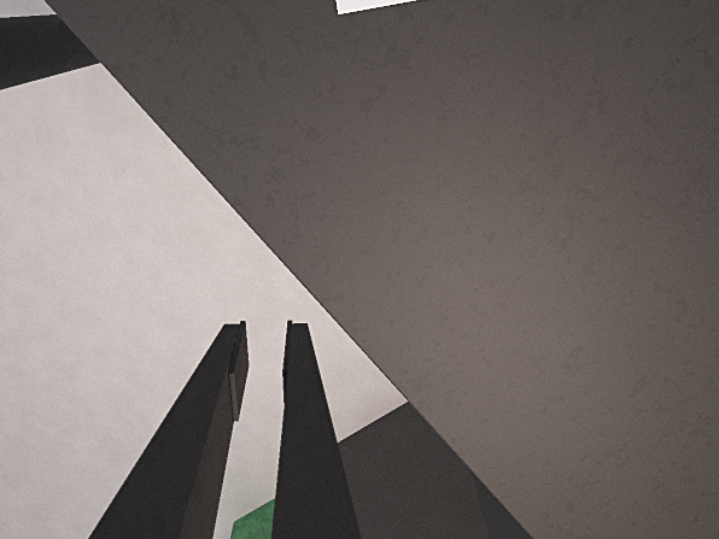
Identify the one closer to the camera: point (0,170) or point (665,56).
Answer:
Point (665,56)
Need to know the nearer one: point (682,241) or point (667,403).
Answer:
Point (682,241)
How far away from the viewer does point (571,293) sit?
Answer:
376 mm
